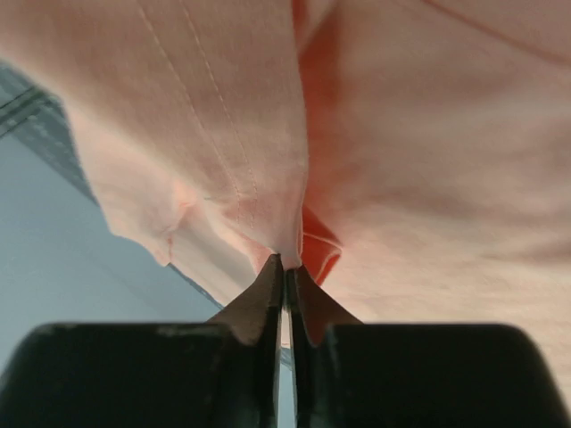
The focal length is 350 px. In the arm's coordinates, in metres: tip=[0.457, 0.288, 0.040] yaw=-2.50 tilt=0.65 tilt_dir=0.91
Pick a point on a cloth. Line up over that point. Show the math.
Cloth: pixel (399, 125)
Where the gripper would land: (312, 228)
Offset right in the picture ≈ 0.021 m
Offset up in the picture ≈ 0.074 m
Picture right, in the arm's axes = (cos(yaw), sin(yaw)) = (cos(-2.50), sin(-2.50)) = (-0.801, -0.598)
Picture up, in the arm's axes = (-sin(yaw), cos(yaw)) = (0.598, -0.801)
Move = offset right · picture right + offset up · picture up = 0.021 · (-0.801, -0.598) + 0.074 · (0.598, -0.801) = (0.027, -0.072) m
Goal = tip + move = (0.457, 0.288) + (0.027, -0.072) = (0.484, 0.216) m
Distance to move = √(0.027² + (-0.072)²) = 0.077 m
Lined up before the move (within 0.02 m)? 0.077 ≥ 0.02, so no
